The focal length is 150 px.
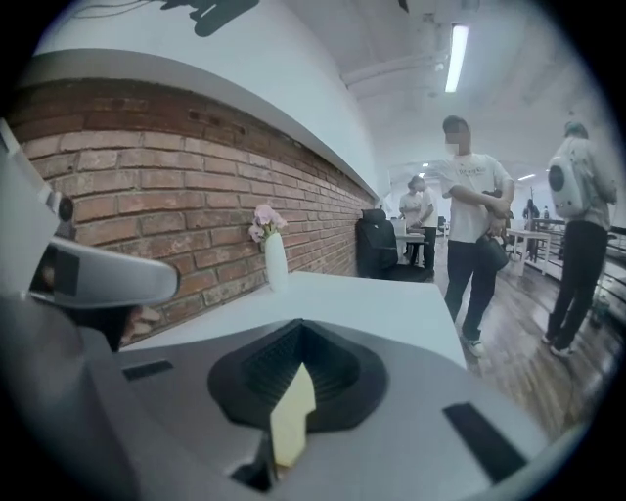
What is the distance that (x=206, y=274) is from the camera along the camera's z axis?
378 mm

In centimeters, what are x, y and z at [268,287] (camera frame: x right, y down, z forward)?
(-15.9, 14.5, 54.8)

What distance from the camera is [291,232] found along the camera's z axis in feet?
2.30

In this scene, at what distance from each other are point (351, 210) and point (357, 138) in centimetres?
82.4

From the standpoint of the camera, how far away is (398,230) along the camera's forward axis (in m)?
1.76

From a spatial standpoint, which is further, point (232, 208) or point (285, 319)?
point (232, 208)

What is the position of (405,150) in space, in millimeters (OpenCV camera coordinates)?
(1881, -1957, 2275)

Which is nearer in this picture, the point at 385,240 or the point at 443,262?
the point at 385,240

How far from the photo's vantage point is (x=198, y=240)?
1.170 feet

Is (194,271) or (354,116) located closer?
(194,271)

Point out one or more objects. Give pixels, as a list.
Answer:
- slice [290,427]

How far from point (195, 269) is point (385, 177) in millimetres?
3410

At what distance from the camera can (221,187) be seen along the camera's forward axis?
408mm

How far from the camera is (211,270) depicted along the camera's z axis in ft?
1.28

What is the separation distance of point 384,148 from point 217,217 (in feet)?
11.06

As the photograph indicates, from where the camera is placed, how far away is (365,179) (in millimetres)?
1520

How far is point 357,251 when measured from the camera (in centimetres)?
160.4

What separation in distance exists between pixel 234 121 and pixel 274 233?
451mm
